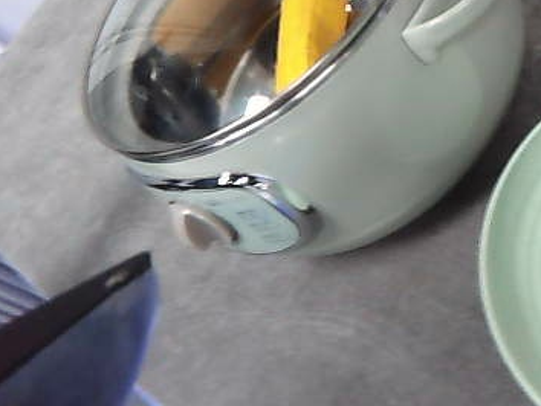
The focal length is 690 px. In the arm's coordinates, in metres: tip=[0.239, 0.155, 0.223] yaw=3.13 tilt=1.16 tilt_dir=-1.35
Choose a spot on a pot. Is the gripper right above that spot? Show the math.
Pot: pixel (408, 124)
Going straight down, the gripper lands: below the image
Error right in the image ≈ -0.046 m
Error up in the image ≈ 0.162 m
Image right, in the arm's axes = (cos(yaw), sin(yaw)) = (cos(3.13), sin(3.13)) = (-1.000, 0.012)
Image up, in the arm's axes = (-sin(yaw), cos(yaw)) = (-0.012, -1.000)
Move = error right × image right + error up × image up = -0.046 × (-1.000, 0.012) + 0.162 × (-0.012, -1.000) = (0.044, -0.163) m
Target = tip + move = (0.239, 0.155) + (0.044, -0.163) = (0.283, -0.008) m
Distance to move = √(0.044² + (-0.163)²) = 0.169 m
Lined up (within 0.02 m)? 0.169 ≥ 0.02, so no
